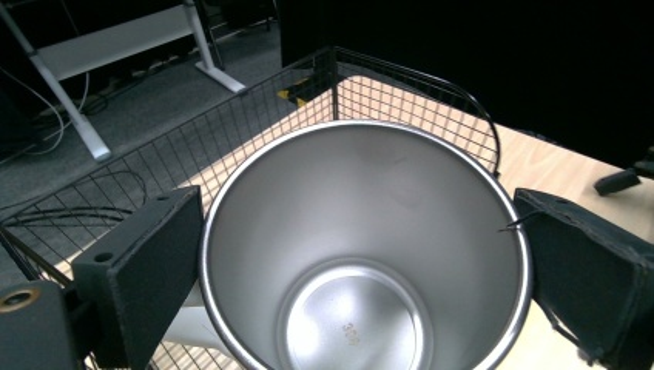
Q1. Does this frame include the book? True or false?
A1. False.

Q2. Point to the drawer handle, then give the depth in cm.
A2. No drawer handle visible.

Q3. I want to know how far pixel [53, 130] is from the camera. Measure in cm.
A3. 164.6 cm.

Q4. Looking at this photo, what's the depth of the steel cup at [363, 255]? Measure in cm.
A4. 12.9 cm.

